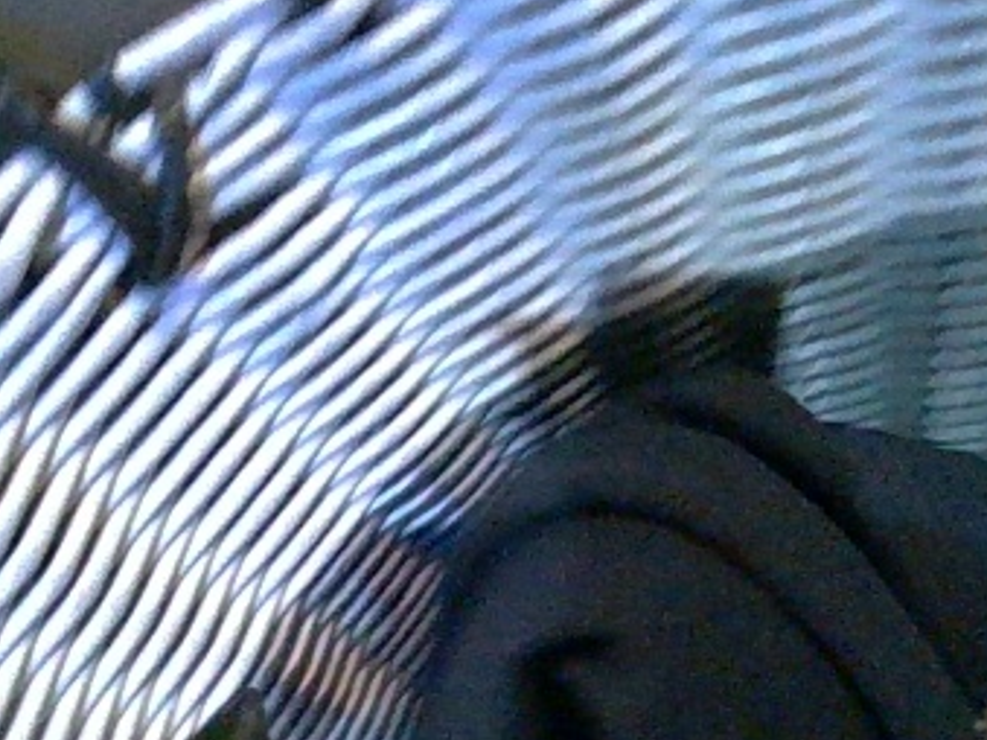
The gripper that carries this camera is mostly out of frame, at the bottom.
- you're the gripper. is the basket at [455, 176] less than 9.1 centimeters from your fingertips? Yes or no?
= No
